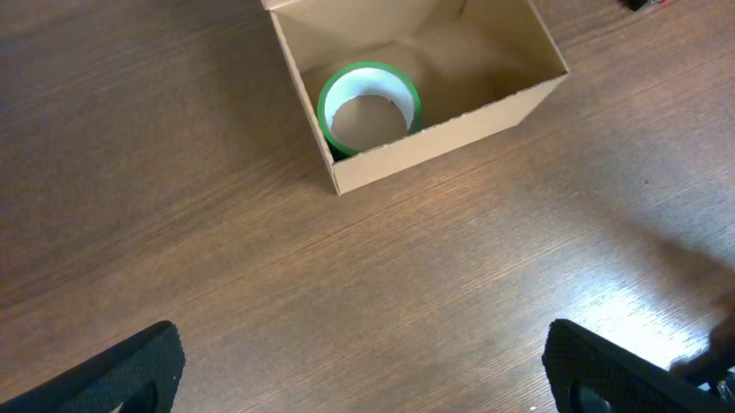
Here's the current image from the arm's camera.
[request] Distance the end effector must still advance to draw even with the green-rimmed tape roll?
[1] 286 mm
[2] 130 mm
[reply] [1]
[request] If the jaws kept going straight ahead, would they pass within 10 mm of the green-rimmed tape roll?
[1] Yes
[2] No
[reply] [2]
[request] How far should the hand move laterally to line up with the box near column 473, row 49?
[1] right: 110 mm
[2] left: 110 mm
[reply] [1]
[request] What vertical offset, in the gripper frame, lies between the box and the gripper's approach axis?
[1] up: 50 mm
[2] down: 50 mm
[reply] [1]
